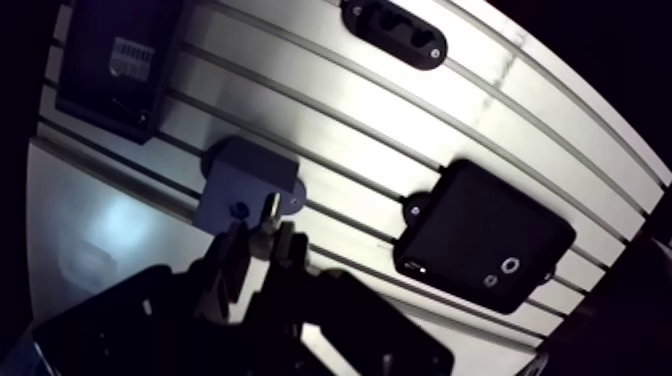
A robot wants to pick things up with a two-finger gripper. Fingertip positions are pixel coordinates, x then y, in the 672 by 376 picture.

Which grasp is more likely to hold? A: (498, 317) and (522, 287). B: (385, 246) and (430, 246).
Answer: B

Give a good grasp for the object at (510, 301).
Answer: [[450, 297], [472, 279]]

